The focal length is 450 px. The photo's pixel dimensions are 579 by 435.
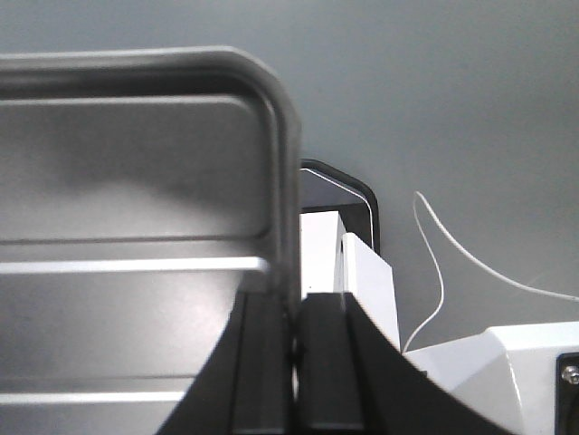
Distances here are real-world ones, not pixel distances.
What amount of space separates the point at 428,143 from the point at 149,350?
86.9 centimetres

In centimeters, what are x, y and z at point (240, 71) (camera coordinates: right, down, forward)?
(-1.3, -3.4, 11.6)

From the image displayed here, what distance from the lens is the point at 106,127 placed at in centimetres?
12.4

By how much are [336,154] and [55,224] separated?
95.1cm

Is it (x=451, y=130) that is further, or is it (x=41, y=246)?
(x=451, y=130)

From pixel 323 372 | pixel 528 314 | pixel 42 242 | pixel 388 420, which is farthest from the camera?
pixel 528 314

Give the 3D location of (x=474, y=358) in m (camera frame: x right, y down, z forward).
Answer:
(0.139, 0.118, 0.336)

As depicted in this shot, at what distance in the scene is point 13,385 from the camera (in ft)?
0.427

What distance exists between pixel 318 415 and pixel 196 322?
0.052 m

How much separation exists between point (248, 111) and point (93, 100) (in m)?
0.042

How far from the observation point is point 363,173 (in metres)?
1.001

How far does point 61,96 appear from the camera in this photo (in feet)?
0.401

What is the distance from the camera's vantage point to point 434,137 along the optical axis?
910mm

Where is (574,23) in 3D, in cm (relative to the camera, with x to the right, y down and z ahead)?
(45.7, -28.5, 71.8)

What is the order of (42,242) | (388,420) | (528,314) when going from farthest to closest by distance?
(528,314), (42,242), (388,420)

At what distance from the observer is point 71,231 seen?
4.76 inches

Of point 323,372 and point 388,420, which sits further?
point 323,372

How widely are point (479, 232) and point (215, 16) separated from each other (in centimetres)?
108.4

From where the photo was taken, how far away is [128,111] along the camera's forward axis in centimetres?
12.3

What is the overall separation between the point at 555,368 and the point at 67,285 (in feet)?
1.030

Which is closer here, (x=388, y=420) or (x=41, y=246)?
(x=388, y=420)

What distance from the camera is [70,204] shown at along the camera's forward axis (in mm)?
122

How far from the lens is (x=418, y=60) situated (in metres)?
0.910
